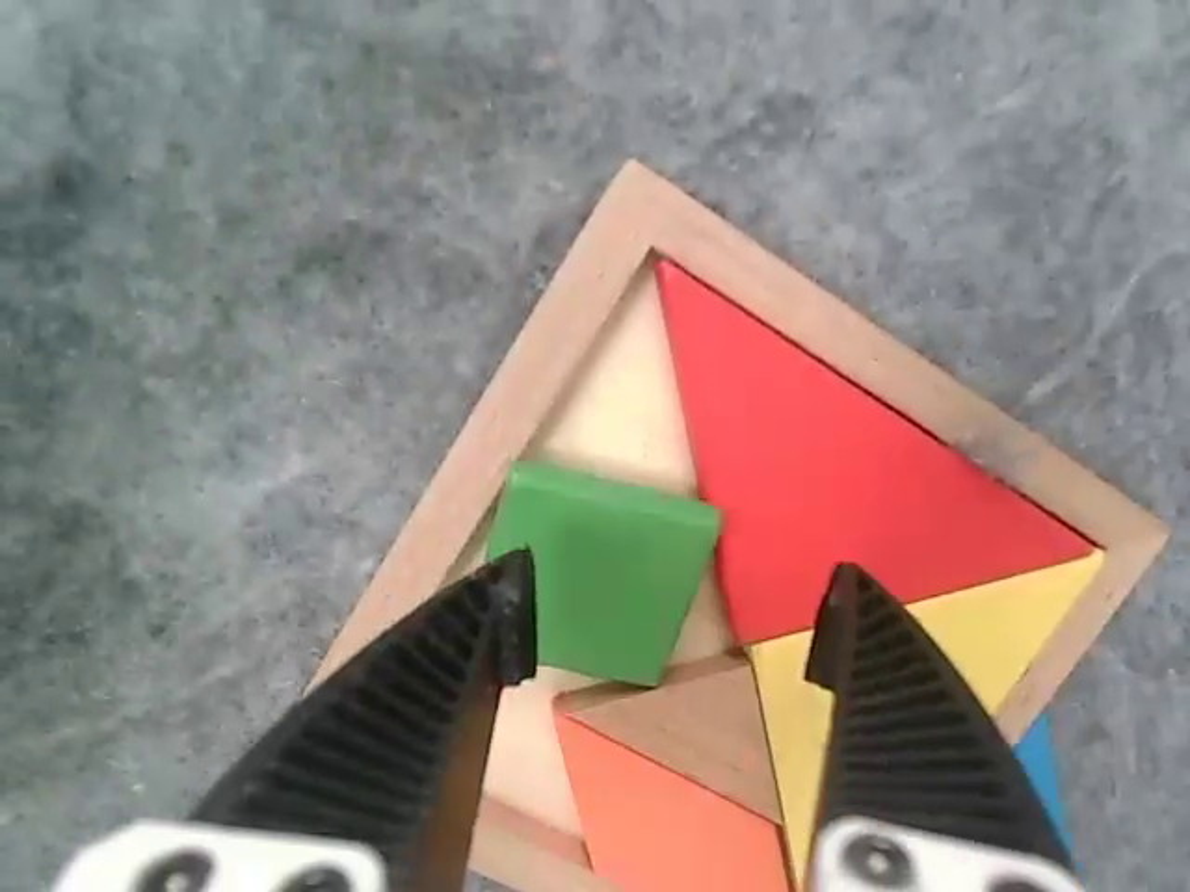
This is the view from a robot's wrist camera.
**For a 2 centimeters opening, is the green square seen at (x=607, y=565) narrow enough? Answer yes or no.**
No.

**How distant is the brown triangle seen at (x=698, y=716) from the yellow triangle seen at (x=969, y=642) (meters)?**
Approximately 0.052 meters.

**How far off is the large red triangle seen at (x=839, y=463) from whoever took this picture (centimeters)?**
Approximately 14.4 centimeters.

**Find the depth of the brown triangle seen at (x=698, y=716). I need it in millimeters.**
Approximately 150 millimeters.

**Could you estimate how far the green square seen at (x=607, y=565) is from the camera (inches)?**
Approximately 5.5 inches.

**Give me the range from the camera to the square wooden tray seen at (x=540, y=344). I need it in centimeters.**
Approximately 13.8 centimeters.

